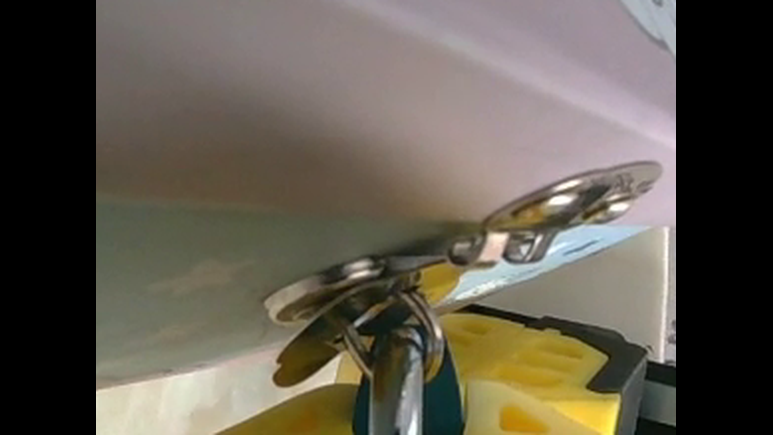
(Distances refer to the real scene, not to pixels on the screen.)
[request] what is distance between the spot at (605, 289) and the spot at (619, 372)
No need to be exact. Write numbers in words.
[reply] fifty-eight millimetres
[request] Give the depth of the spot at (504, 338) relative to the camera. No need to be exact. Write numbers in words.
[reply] one hundred fifty-nine millimetres
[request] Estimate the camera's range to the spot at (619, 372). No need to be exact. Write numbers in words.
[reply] one hundred forty-four millimetres
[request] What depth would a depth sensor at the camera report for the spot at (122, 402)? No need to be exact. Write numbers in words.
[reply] two hundred fifty-two millimetres
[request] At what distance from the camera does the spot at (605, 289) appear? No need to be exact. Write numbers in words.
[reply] one hundred ninety-nine millimetres
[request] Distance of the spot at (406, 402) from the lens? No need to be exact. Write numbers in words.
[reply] seventy millimetres
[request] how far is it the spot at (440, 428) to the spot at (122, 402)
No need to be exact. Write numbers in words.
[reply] one hundred ninety-seven millimetres
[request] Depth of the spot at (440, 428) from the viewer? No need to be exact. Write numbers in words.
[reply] seventy-nine millimetres
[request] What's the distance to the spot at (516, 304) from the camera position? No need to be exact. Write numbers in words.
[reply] two hundred five millimetres
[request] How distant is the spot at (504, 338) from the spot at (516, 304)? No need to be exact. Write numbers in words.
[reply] forty-eight millimetres
